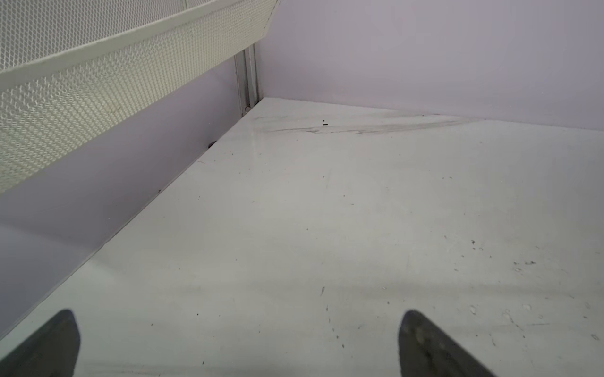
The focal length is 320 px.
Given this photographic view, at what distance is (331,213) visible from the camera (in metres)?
0.319

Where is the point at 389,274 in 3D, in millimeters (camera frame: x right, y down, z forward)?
(63, 59, 267)

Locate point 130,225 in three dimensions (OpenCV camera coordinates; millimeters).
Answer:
(-178, 36, 308)

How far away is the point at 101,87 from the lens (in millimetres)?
147

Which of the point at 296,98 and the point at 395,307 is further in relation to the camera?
the point at 296,98

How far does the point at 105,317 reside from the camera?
0.761 feet

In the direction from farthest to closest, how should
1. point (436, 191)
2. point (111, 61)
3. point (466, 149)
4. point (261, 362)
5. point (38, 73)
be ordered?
point (466, 149) > point (436, 191) > point (261, 362) > point (111, 61) > point (38, 73)

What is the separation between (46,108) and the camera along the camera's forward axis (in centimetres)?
12.3

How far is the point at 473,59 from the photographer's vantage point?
1.455ft

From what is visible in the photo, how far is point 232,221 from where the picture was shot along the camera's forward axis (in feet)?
1.023

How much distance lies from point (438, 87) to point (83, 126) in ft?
1.492

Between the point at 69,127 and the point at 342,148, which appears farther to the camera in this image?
the point at 342,148

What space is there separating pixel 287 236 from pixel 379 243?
7.7cm

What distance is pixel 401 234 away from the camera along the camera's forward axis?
0.977ft

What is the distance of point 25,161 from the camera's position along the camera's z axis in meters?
0.132

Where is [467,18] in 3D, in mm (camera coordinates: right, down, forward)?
(201, -199, 420)

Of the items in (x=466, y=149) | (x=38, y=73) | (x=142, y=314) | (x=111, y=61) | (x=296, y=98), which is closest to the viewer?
(x=38, y=73)

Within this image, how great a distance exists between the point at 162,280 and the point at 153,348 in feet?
0.175

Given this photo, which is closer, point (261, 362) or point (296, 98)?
point (261, 362)

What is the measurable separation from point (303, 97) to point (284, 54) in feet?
0.255

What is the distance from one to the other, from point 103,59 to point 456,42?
1.438 ft

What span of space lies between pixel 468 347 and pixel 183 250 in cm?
21.6

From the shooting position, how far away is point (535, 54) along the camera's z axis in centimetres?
42.1
